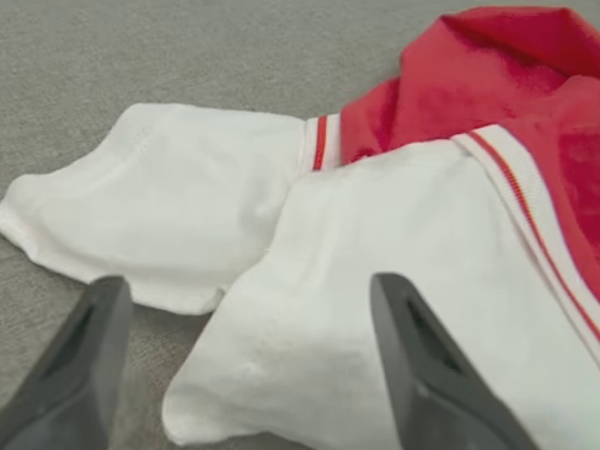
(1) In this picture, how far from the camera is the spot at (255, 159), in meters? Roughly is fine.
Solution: Around 0.22 m
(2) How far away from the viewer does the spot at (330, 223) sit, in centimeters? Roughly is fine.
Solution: Around 16 cm
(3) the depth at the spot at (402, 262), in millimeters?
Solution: Around 158 mm
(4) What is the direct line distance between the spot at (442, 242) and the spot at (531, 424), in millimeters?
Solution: Around 51 mm
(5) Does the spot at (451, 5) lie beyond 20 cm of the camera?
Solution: Yes
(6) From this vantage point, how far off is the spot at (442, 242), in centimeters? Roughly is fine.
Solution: Around 17 cm
